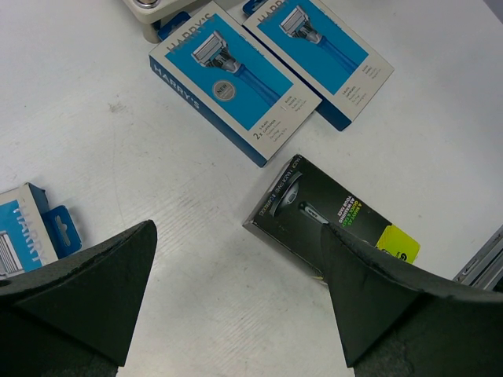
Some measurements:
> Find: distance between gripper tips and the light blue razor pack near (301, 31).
13.9 inches
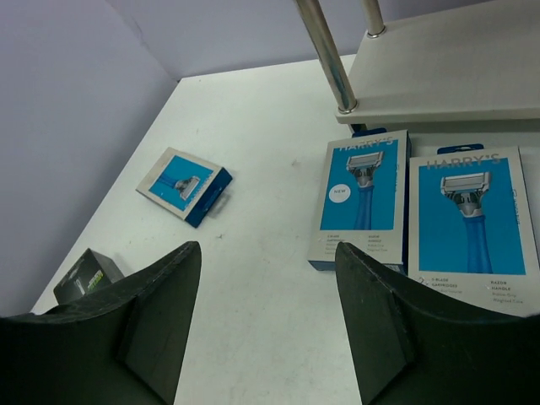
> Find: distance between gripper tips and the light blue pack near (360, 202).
11.4 inches
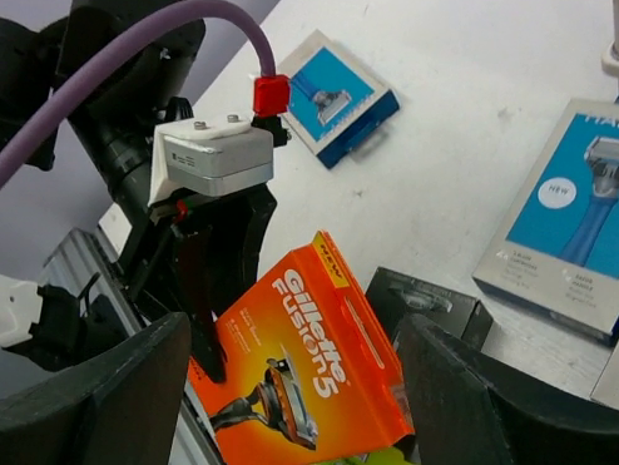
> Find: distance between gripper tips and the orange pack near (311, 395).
4.5 inches
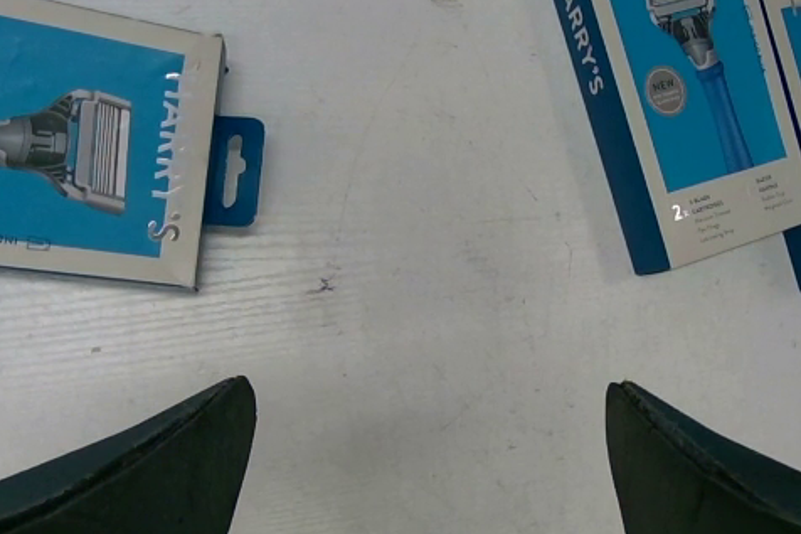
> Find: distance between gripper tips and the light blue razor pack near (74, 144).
8.4 inches
